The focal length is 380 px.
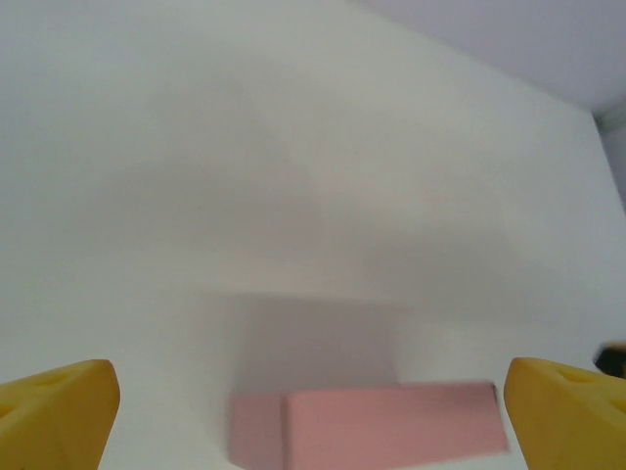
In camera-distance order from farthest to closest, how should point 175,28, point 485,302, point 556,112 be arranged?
point 556,112 > point 485,302 > point 175,28

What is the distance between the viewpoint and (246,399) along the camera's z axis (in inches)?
10.17

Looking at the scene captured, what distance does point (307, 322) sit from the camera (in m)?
0.316

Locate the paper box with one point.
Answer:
(371, 426)

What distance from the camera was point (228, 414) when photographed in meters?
0.267

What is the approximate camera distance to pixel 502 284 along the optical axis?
438mm

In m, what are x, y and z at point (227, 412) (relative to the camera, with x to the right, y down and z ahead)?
(-0.057, 0.124, 0.267)

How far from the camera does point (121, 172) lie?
28.9 cm

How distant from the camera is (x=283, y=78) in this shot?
1.286ft

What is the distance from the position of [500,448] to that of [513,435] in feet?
0.637

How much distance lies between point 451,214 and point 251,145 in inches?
9.42

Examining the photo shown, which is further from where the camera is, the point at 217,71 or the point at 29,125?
the point at 217,71

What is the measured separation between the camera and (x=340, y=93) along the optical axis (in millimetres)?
423

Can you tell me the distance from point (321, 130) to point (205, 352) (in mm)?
240

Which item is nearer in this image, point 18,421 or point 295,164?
point 18,421

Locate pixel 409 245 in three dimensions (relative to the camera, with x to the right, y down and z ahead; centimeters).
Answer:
(10.3, 1.1, 39.4)

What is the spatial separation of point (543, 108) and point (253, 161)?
0.543 meters

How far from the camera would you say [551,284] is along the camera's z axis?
1.572 feet
